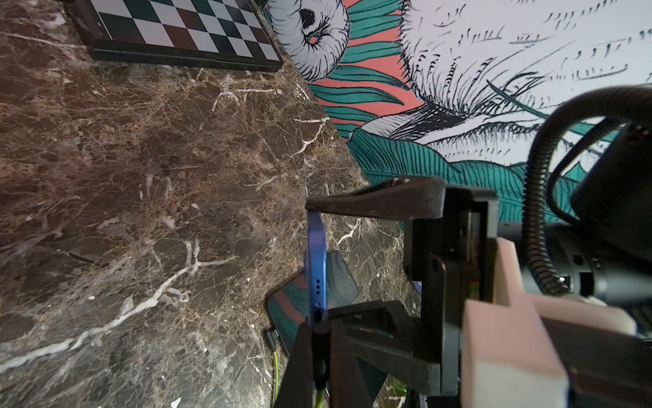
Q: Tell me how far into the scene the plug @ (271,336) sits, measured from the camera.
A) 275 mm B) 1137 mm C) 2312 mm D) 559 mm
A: A
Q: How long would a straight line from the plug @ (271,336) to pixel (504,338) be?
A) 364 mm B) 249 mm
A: B
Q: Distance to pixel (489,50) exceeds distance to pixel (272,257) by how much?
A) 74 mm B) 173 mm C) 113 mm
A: C
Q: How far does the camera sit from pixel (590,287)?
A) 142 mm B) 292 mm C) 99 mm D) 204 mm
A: A
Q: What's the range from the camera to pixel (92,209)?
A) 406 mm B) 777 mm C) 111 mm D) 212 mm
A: D
